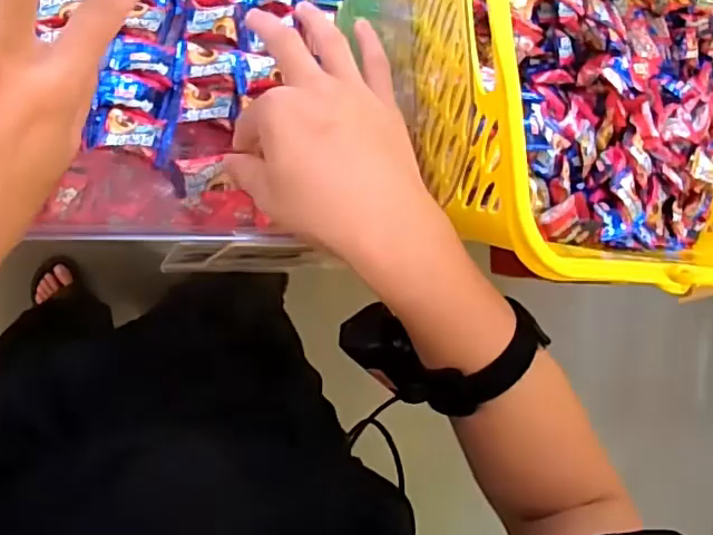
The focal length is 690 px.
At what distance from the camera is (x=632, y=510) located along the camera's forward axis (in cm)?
37.4

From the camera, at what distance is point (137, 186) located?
0.458 m

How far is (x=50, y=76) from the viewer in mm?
237

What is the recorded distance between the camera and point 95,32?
24.8 cm

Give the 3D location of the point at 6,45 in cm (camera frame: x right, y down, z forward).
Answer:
(-12.8, -8.4, 22.1)

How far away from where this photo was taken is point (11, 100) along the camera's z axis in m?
0.231

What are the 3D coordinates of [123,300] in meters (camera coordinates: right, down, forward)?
(-0.517, 0.075, 1.462)

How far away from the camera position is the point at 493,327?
1.163 feet

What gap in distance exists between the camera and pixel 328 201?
32.5 centimetres

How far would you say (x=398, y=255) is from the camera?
0.323 m

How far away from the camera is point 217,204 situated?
475mm
